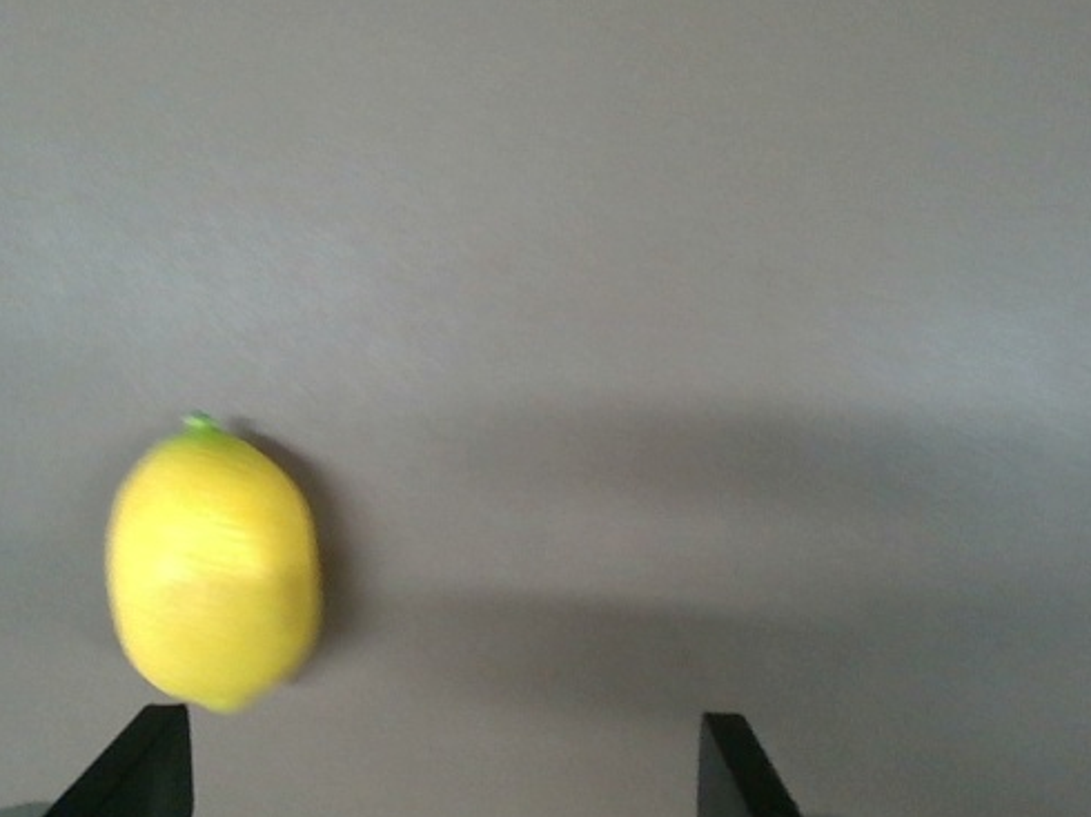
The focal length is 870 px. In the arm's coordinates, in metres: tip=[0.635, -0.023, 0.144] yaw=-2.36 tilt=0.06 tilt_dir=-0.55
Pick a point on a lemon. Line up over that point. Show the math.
Lemon: pixel (212, 571)
Going straight down, the gripper lands at: (479, 591)
Error right in the image ≈ -0.078 m
Error up in the image ≈ 0.018 m
Image right, in the arm's axes = (cos(yaw), sin(yaw)) = (cos(-2.36), sin(-2.36)) = (-0.710, -0.704)
Image up, in the arm's axes = (-sin(yaw), cos(yaw)) = (0.704, -0.710)
Move = error right * image right + error up * image up = -0.078 * (-0.710, -0.704) + 0.018 * (0.704, -0.710) = (0.068, 0.042) m
Target = tip + move = (0.635, -0.023) + (0.068, 0.042) = (0.703, 0.019) m
Length of the move = sqrt(0.068^2 + 0.042^2) = 0.080 m
Lined up already (within 0.02 m)? 0.080 >= 0.02, so no
